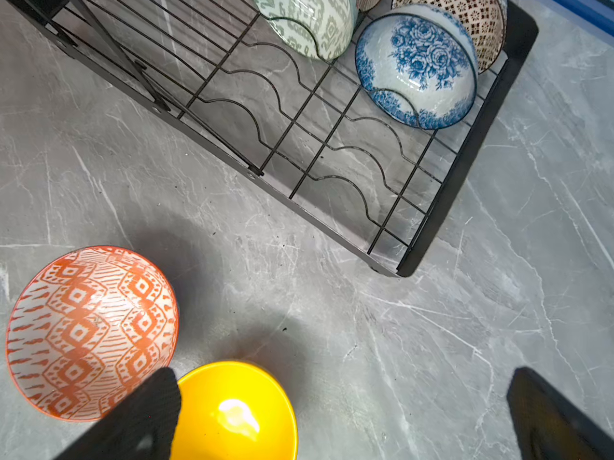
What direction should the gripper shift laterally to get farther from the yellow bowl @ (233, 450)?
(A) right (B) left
(A) right
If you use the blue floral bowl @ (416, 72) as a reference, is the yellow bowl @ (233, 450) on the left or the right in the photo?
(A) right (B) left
(B) left
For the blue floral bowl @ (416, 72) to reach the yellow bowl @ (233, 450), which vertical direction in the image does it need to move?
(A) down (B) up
(A) down
